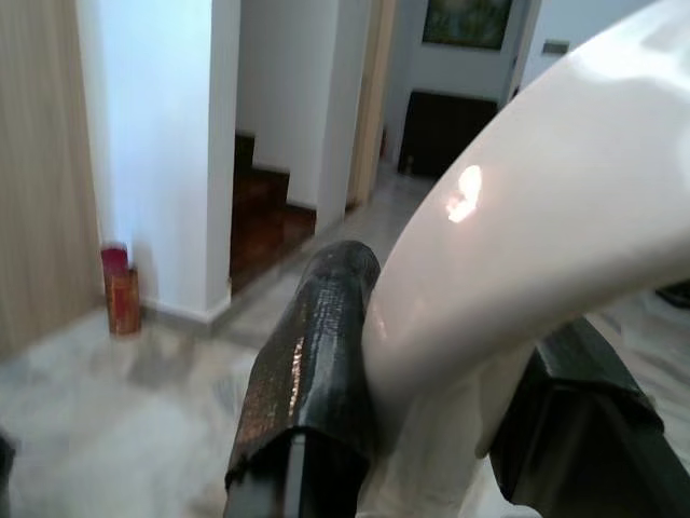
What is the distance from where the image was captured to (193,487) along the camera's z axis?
3.260 ft

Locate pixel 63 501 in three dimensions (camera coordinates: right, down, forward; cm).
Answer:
(-60.4, 53.5, 93.2)

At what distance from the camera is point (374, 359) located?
0.060 meters

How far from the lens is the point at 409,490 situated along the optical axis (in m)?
0.070

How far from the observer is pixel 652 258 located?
54 mm

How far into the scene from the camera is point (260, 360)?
0.064 metres

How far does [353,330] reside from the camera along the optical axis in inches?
2.44

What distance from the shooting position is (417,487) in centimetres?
7.0

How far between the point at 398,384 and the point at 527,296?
0.83 inches

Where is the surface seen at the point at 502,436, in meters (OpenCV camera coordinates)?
(0.025, 0.030, 0.070)

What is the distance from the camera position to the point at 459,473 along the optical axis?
7.2 cm

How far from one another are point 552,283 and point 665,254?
0.044 ft

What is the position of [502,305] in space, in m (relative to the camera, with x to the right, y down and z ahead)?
(0.022, 0.007, 0.060)

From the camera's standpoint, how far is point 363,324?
0.209 ft
